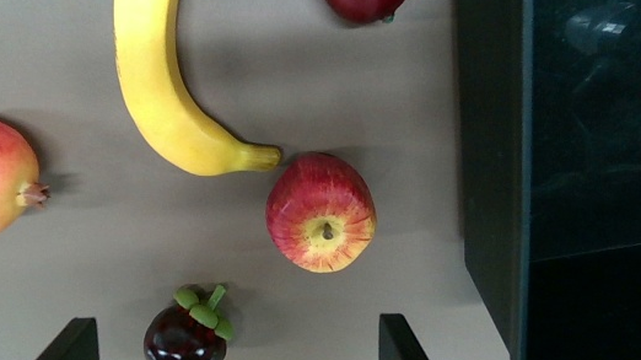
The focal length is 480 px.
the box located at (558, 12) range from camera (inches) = 11.4
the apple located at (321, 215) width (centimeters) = 6.9
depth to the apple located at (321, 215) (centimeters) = 28.3
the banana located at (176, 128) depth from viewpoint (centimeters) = 29.3
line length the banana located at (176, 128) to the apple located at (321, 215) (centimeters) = 10.3
